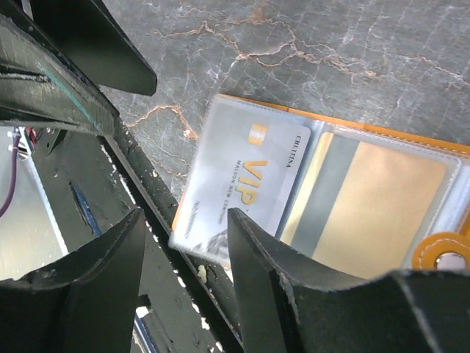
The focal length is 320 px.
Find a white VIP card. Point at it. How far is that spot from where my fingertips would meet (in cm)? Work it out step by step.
Where the fingertips would meet: pixel (186, 214), depth ≈ 14.9 cm
White VIP card: pixel (253, 143), depth ≈ 18.7 cm
Ahead = object depth - fingertip depth = 18.7 - 14.9 = 3.8 cm
Right of the fingertips ≈ 3.9 cm
Down from the fingertips ≈ -3.7 cm
Straight-line distance = √(ahead² + right² + down²) = √(3.8² + 3.9² + (-3.7)²) = 6.6 cm
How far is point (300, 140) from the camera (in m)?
0.17
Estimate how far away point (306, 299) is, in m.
0.05
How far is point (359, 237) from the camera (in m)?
0.15
